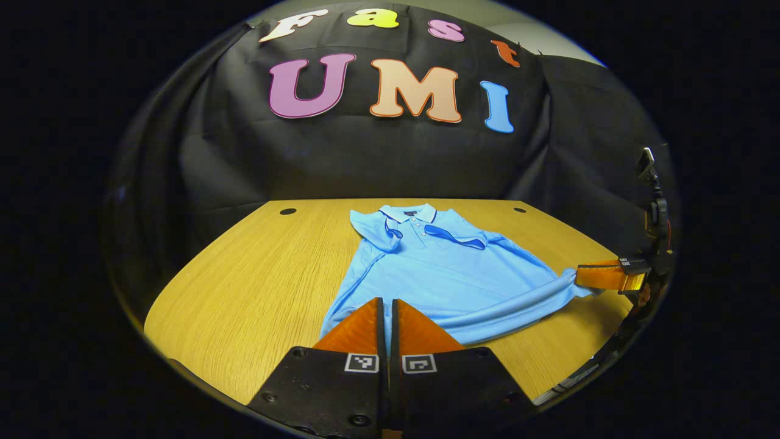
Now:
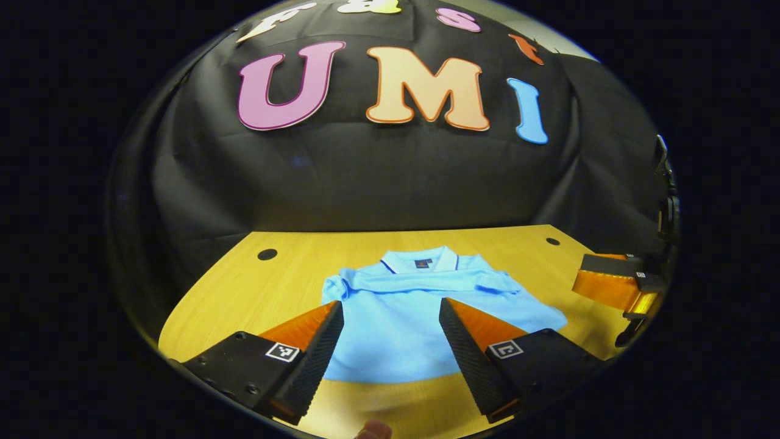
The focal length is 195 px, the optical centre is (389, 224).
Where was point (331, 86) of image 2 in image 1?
[345, 89]
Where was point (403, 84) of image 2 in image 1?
[397, 88]
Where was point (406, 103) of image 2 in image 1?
[398, 102]
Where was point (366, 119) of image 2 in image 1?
[369, 113]
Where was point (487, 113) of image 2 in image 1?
[460, 110]
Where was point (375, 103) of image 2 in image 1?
[376, 102]
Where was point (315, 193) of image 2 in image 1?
[328, 167]
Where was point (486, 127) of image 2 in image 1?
[459, 120]
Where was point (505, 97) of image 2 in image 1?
[477, 97]
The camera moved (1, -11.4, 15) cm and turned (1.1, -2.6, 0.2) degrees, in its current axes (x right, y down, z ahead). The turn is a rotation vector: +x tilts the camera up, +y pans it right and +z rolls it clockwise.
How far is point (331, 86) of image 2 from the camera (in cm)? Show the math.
Match in image 1: (345, 89)
Lens distortion: too large to triangulate
Depth ≈ 35.2 cm
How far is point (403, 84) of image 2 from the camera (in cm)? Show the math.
Match in image 1: (397, 88)
Lens distortion: too large to triangulate
Depth ≈ 37.1 cm
